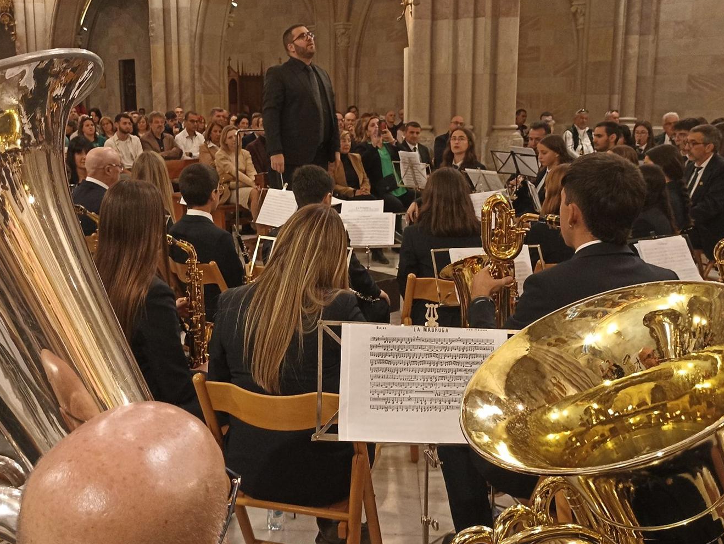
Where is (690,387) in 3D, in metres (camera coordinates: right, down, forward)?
(0.66, 0.23, 1.52)

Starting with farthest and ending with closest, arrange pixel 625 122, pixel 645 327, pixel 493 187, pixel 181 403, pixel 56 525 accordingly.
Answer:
1. pixel 625 122
2. pixel 493 187
3. pixel 181 403
4. pixel 645 327
5. pixel 56 525

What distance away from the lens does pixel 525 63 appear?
45.7ft

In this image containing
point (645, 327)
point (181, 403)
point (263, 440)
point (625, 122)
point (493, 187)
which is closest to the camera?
point (645, 327)

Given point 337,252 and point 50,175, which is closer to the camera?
point 50,175

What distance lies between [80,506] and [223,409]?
1535mm

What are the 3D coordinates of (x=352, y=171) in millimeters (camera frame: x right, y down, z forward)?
(-101, -1057, 7563)

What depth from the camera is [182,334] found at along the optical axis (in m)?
4.40

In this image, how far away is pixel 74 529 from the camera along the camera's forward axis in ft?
2.37

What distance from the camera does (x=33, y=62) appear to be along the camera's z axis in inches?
49.4

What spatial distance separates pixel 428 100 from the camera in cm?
856

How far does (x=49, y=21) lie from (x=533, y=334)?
16460 mm

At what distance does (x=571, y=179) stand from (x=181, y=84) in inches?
442

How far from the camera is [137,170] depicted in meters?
4.64

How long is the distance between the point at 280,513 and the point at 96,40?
777 inches

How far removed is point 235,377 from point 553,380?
4.31 ft

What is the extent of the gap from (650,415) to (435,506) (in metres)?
1.78

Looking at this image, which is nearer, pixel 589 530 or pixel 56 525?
pixel 56 525

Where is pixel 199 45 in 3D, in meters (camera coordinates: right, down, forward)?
(-2.83, -3.94, 12.23)

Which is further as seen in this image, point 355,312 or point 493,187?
point 493,187

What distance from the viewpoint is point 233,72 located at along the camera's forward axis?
17.0m

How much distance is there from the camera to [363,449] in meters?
2.18

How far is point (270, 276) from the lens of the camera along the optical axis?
8.06 ft
